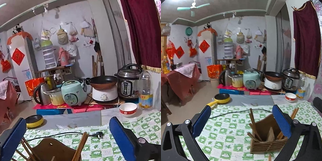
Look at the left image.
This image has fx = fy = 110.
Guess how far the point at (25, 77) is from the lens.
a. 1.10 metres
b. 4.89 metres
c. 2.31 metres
c
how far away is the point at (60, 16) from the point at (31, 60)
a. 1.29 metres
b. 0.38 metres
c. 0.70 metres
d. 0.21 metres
a
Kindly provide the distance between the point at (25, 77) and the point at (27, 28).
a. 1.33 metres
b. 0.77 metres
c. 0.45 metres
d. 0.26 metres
a
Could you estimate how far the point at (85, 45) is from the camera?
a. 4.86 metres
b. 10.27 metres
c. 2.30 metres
c
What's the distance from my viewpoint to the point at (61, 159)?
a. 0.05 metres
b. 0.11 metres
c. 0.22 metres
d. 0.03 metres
c
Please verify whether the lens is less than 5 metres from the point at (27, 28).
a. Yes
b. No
a
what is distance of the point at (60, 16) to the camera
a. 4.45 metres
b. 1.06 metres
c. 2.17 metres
c
